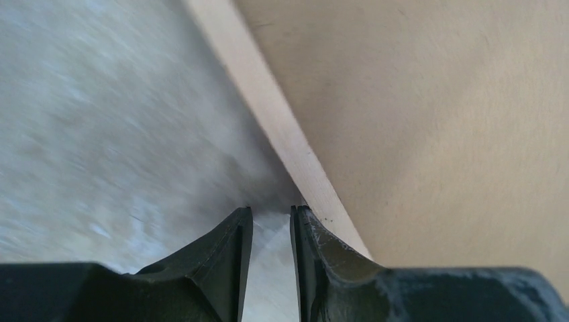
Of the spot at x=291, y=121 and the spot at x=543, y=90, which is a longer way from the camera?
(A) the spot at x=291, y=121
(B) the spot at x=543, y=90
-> (B) the spot at x=543, y=90
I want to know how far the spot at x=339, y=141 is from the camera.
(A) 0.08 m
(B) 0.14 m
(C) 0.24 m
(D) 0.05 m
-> (B) 0.14 m
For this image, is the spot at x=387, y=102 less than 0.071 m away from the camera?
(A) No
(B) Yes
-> (A) No
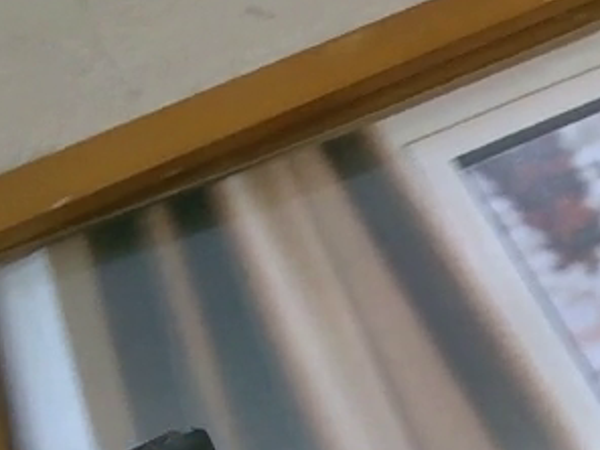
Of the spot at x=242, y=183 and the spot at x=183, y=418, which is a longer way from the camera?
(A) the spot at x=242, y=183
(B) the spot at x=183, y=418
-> (A) the spot at x=242, y=183
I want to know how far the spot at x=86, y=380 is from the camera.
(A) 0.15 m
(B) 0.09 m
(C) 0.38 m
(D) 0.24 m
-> (D) 0.24 m
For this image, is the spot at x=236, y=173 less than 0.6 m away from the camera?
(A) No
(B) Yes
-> (B) Yes
